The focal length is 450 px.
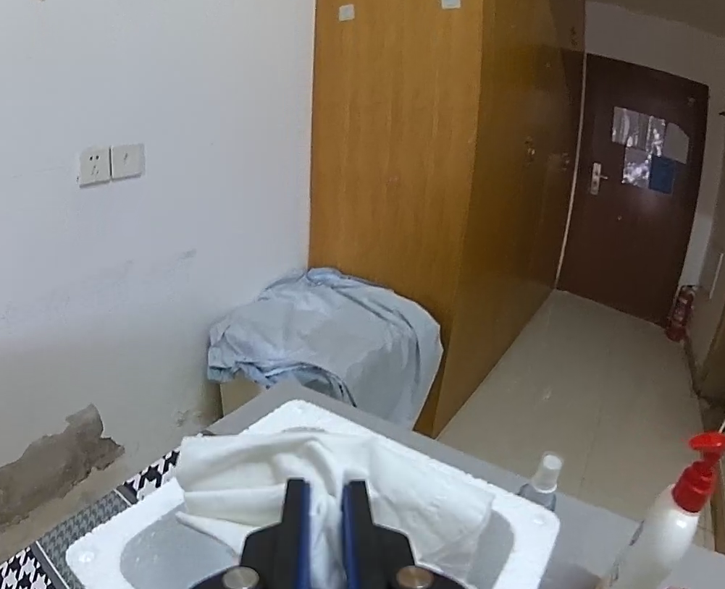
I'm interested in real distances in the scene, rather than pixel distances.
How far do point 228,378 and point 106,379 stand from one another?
0.36m

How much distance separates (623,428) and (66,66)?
2.43m

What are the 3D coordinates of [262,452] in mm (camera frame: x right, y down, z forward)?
(-32, 50, 133)

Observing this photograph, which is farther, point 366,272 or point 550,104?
point 550,104

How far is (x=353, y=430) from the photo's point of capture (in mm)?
245

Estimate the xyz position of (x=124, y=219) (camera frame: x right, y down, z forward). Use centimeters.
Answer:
(-58.4, -21.0, 99.1)

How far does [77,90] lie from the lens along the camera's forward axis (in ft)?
2.59

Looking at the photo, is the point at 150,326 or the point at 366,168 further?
the point at 366,168

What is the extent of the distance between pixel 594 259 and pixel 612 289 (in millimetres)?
286

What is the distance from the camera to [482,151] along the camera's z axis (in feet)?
4.18

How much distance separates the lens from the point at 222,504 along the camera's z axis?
12.2 centimetres

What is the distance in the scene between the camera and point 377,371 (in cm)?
120.1

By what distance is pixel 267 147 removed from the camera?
1.35 m

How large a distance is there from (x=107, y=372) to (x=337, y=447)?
1.13m

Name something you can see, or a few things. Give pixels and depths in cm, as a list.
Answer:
- small spray bottle (542, 480): 28.5 cm
- open white foam box (92, 548): 14.6 cm
- white cloth (325, 487): 12.0 cm
- red-capped pump bottle (665, 530): 20.9 cm

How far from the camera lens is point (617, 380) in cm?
219.0

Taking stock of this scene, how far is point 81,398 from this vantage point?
969mm

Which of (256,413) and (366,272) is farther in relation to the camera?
(366,272)
